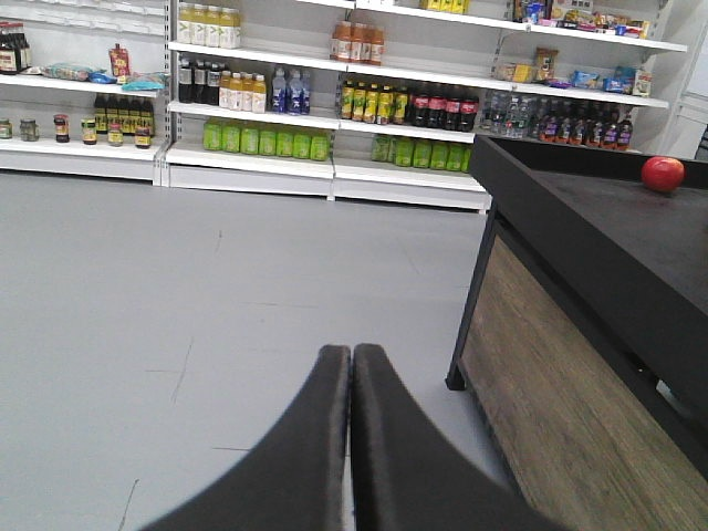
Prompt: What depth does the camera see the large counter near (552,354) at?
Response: About 109.0 centimeters

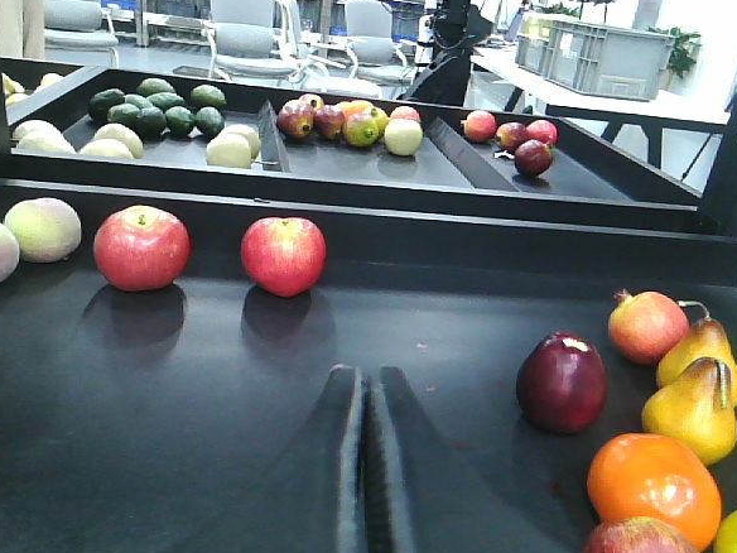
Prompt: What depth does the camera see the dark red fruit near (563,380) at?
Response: About 53.8 centimeters

